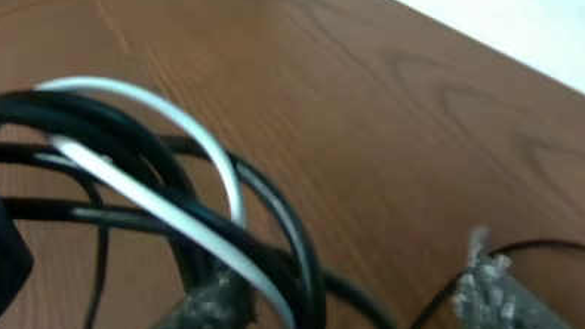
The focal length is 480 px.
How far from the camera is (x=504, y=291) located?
0.257 feet

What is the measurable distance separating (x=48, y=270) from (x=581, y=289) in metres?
0.406

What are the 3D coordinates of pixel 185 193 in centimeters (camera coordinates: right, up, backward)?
(-2.2, -0.6, -10.2)

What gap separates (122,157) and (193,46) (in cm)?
57.6

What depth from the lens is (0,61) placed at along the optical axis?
2.247ft

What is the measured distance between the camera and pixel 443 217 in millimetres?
384

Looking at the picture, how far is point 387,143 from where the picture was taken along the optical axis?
0.456m

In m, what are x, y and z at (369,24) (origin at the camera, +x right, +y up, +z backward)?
(0.102, 0.186, -0.619)

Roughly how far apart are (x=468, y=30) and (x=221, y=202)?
0.365m

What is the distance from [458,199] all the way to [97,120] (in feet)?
1.143

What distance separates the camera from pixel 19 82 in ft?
2.092

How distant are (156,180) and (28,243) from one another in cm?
39.5

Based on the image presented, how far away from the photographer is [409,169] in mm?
427

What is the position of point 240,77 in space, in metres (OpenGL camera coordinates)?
(-0.060, 0.103, -0.572)

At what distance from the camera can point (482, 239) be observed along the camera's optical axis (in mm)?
362

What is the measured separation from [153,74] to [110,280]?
29.0cm

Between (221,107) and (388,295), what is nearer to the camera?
(388,295)

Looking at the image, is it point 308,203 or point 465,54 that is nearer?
point 308,203

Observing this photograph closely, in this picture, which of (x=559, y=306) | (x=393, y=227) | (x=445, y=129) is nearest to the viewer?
(x=559, y=306)

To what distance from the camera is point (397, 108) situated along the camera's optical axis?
48.8 centimetres

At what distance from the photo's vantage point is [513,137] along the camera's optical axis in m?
0.434

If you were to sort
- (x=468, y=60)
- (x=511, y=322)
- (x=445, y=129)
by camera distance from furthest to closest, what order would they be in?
(x=468, y=60) > (x=445, y=129) > (x=511, y=322)

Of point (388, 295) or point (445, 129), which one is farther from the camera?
point (445, 129)
